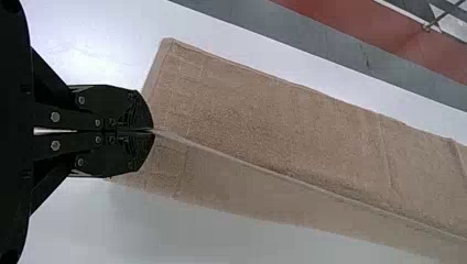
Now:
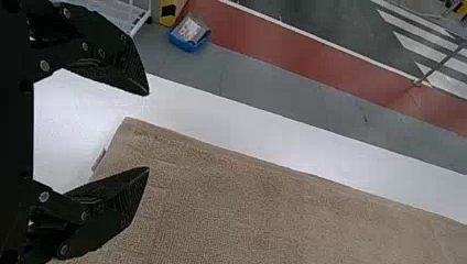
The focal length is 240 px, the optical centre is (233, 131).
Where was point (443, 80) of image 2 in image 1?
[454, 25]
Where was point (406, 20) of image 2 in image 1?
out of view
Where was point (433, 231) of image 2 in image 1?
[401, 134]
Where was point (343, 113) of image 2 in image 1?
[346, 57]
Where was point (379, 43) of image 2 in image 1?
out of view
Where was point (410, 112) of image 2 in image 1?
[412, 58]
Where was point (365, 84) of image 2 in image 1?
[372, 27]
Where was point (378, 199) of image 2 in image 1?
[366, 110]
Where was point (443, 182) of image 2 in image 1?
[418, 105]
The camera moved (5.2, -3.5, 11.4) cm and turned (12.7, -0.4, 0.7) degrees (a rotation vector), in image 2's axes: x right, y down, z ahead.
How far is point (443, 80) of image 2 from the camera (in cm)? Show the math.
Same point in image 1: (454, 25)
Lens distortion: small
Without the rotation = (454, 25) rotated by (-12.7, 0.4, -0.7) degrees = (441, 81)
Shift in x = 441 - 443 = -2 px, too small to triangulate
Depth ≈ 324.1 cm
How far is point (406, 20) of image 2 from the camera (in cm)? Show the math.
Same point in image 1: out of view, so can't triangulate
Depth ≈ 474.1 cm
